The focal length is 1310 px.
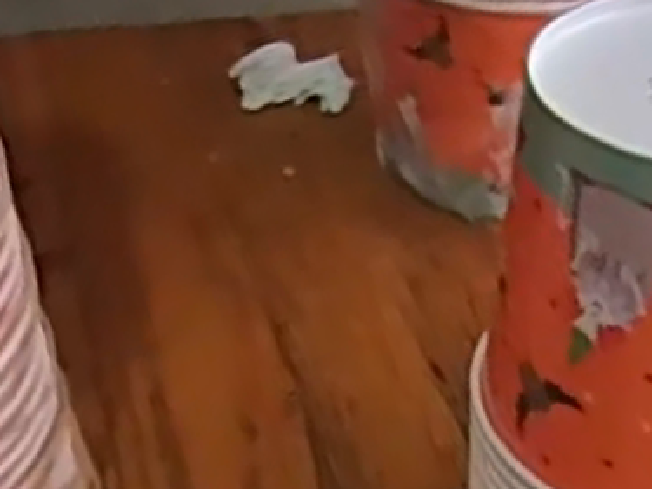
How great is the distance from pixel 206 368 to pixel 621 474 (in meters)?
0.26

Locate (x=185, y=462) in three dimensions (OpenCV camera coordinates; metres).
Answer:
(-0.061, 0.095, 0.580)

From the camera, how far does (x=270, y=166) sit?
0.77 m

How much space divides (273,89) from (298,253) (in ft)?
0.51

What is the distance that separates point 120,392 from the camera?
0.62m

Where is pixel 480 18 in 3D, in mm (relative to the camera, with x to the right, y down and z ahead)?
(75, -110, 637)

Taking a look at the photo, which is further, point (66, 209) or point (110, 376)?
point (66, 209)

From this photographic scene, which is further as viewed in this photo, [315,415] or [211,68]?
[211,68]

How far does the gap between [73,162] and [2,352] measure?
30.5 centimetres

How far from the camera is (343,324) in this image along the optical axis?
2.149 ft

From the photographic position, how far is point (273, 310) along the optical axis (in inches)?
26.21

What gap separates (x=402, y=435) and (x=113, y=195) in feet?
0.80

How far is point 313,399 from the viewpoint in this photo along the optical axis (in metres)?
0.61

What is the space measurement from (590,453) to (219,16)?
55.0 cm

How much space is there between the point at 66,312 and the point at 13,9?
0.27m

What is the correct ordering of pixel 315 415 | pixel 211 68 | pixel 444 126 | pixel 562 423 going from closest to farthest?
1. pixel 562 423
2. pixel 315 415
3. pixel 444 126
4. pixel 211 68

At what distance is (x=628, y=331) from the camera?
1.297ft

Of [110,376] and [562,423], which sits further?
[110,376]

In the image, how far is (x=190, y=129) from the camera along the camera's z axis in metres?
0.80

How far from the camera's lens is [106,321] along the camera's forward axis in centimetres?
65.8

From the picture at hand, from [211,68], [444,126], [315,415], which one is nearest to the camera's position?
[315,415]

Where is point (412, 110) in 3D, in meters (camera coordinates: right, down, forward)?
(0.047, -0.072, 0.704)

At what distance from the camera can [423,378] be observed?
0.62 m
